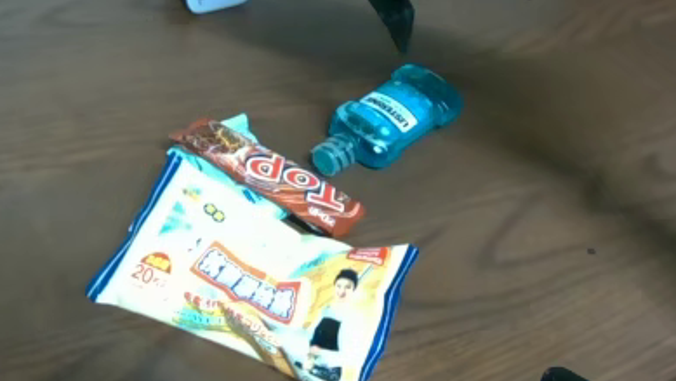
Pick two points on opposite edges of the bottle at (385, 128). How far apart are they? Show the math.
True size ≈ 6.3 cm
Edge pixels: (365, 98), (401, 151)
Size in the image = √((401 - 365)² + (151 - 98)²) = 64 px
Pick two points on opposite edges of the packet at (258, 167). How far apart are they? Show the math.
True size ≈ 16.7 cm
Edge pixels: (189, 127), (352, 223)
Size in the image = √((352 - 189)² + (223 - 127)²) = 189 px
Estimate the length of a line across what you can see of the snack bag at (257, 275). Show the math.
True size ≈ 20.7 cm
Edge pixels: (137, 216), (385, 339)
Size in the image = √((385 - 137)² + (339 - 216)²) = 277 px
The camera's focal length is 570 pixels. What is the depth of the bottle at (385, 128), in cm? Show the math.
Depth = focal length × true size / size in the image = 570 × 6.3 / 64 = 56.1 cm
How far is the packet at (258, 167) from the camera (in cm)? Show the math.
Depth = focal length × true size / size in the image = 570 × 16.7 / 189 = 50.4 cm
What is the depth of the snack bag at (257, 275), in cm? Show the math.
Depth = focal length × true size / size in the image = 570 × 20.7 / 277 = 42.6 cm
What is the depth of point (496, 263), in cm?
48.9
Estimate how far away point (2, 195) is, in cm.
49.9
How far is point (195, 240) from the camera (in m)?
0.432
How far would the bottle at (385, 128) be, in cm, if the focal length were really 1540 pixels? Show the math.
Depth = focal length × true size / size in the image = 1540 × 6.3 / 64 = 151.6 cm
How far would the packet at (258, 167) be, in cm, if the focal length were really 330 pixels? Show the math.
Depth = focal length × true size / size in the image = 330 × 16.7 / 189 = 29.2 cm
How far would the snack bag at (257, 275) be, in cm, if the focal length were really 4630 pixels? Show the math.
Depth = focal length × true size / size in the image = 4630 × 20.7 / 277 = 346.0 cm
